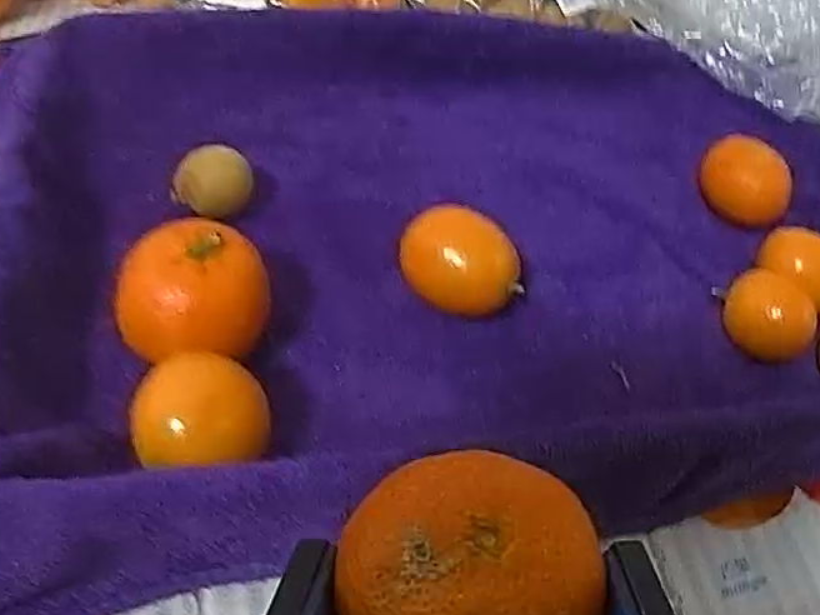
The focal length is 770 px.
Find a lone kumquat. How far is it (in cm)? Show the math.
Position in the image: (460, 256)
Opposite edges: (415, 217), (505, 307)
Size in the image = √((505 - 415)² + (307 - 217)²) = 127 px
True size ≈ 3.8 cm
Depth = focal length · true size / size in the image = 770 · 3.8 / 127 = 23.0 cm
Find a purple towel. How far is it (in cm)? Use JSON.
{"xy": [433, 125], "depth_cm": 30.1}
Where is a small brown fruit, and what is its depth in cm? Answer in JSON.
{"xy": [214, 179], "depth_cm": 23.0}
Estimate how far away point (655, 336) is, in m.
0.254
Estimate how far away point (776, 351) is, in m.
0.248
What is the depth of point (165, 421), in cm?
16.5
